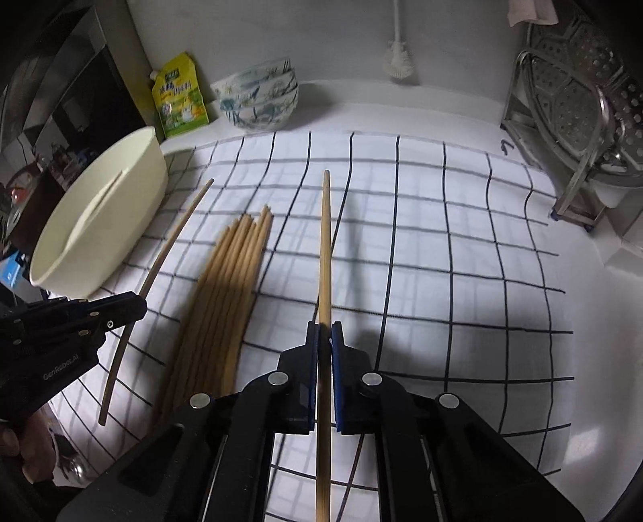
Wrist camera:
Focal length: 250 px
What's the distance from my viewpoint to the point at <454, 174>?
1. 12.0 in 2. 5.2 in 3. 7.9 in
3
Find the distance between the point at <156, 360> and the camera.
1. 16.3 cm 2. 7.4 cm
1
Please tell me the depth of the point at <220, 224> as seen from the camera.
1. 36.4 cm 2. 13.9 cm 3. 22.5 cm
3
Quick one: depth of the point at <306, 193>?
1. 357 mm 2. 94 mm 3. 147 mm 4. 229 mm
4
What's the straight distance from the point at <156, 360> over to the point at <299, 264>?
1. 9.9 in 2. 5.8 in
2
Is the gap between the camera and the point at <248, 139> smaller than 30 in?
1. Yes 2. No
1
